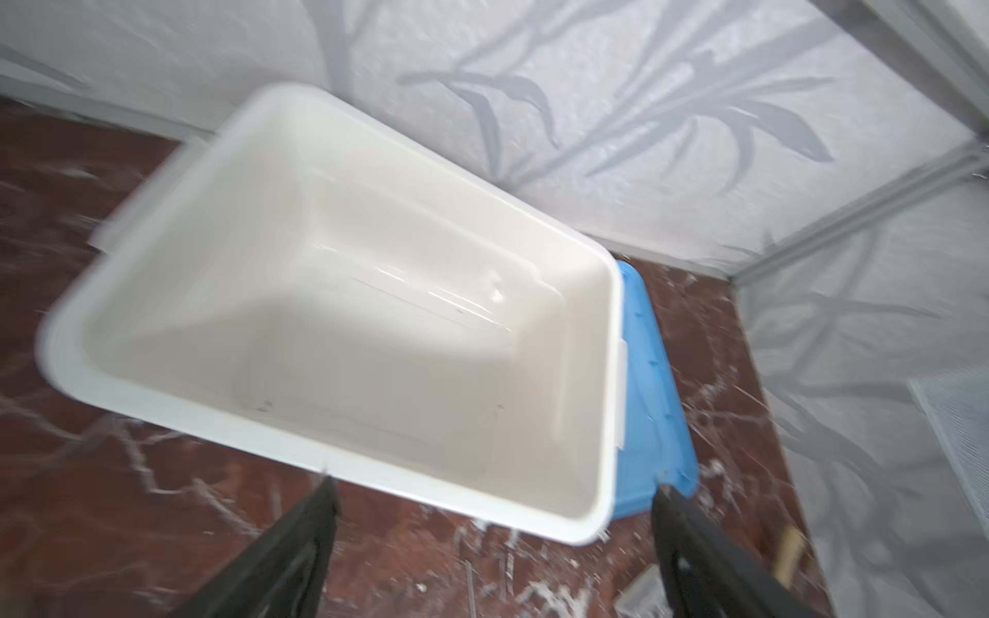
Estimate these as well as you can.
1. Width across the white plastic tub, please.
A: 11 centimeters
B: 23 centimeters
B: 23 centimeters
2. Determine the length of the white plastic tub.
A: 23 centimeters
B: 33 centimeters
B: 33 centimeters
